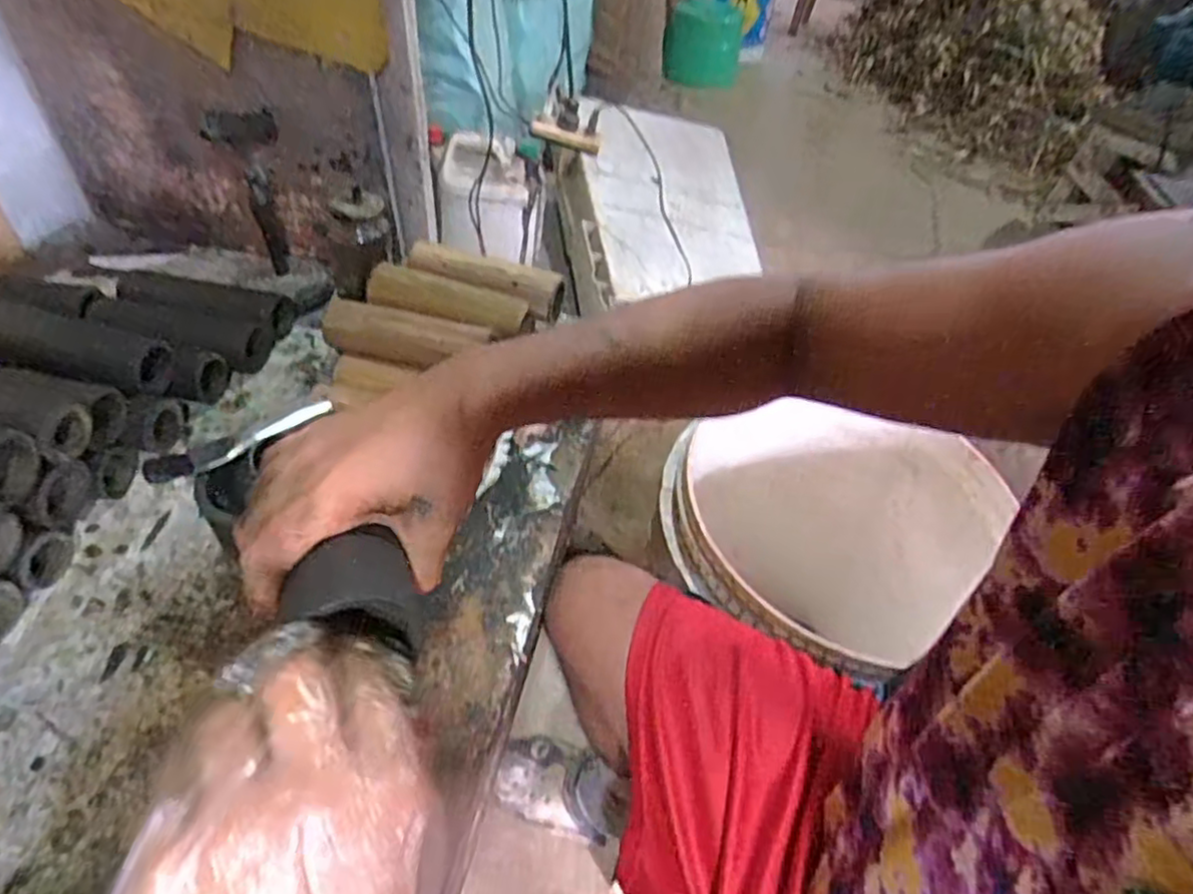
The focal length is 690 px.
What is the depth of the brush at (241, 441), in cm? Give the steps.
Opposite edges: (143, 478), (334, 411)
Actual span across the line of sight ≈ 15.8 cm
Span in pixels = sqrt((334 - 143)^2 + (478 - 411)^2) = 202 px
Depth = focal length * actual span / span in pixels = 690 * 15.8 / 202 = 54.0 cm
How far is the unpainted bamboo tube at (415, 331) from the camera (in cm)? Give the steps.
Opposite edges: (326, 310), (483, 344)
Actual span across the line of sight ≈ 16.4 cm
Span in pixels = sqrt((483 - 326)^2 + (344 - 310)^2) = 161 px
Depth = focal length * actual span / span in pixels = 690 * 16.4 / 161 = 70.3 cm
